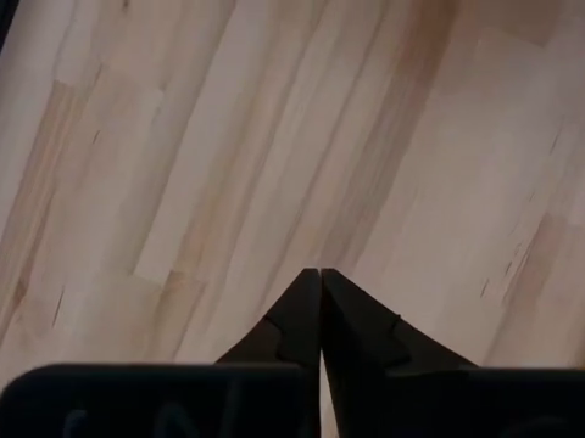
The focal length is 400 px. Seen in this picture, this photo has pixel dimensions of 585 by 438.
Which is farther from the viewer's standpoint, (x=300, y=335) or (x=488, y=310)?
(x=488, y=310)

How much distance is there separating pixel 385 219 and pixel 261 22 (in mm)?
159

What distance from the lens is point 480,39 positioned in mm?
275

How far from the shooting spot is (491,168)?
0.914 feet

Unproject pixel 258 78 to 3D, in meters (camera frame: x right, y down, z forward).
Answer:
(-0.023, -0.095, 0.267)

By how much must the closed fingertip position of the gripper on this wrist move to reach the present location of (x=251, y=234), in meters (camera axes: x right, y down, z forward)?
(-0.037, -0.010, 0.161)

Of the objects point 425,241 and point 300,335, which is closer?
point 300,335

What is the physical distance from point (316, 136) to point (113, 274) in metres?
0.167

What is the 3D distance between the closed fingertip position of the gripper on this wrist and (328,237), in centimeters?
16.5

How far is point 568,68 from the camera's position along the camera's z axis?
27.9 cm

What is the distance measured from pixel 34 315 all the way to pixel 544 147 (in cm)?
37.3

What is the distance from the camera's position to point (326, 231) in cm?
27.4

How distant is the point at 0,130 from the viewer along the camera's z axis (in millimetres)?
259

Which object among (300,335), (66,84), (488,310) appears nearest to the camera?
(300,335)

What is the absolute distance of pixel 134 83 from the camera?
26.3cm

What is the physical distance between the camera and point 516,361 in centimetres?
28.6

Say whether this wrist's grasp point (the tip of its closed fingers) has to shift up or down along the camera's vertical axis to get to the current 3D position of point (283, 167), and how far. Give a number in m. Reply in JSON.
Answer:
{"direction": "up", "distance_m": 0.055}

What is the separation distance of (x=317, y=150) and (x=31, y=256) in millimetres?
207

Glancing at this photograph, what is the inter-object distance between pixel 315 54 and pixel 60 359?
0.273 m

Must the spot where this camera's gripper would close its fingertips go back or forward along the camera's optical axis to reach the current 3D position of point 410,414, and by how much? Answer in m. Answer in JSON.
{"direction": "back", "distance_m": 0.062}

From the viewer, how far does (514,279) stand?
0.928 ft

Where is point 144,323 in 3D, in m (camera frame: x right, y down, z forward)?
(-0.102, 0.072, 0.269)

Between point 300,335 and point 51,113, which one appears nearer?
point 300,335

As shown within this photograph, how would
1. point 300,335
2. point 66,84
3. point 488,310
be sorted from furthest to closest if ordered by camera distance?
point 488,310 → point 66,84 → point 300,335

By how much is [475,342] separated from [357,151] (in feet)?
0.530

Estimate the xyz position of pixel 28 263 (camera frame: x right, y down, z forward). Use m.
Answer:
(-0.179, 0.030, 0.263)

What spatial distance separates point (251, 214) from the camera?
27.0 cm
